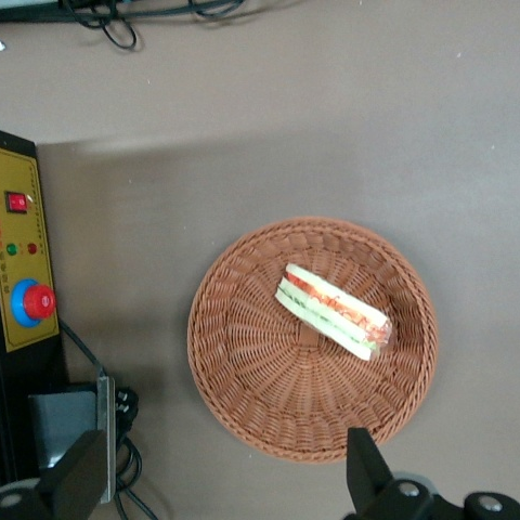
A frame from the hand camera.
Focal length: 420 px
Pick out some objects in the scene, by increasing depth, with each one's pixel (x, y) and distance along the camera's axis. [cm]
wrapped sandwich: [359, 327], 41.9 cm
brown wicker basket: [286, 390], 53.6 cm

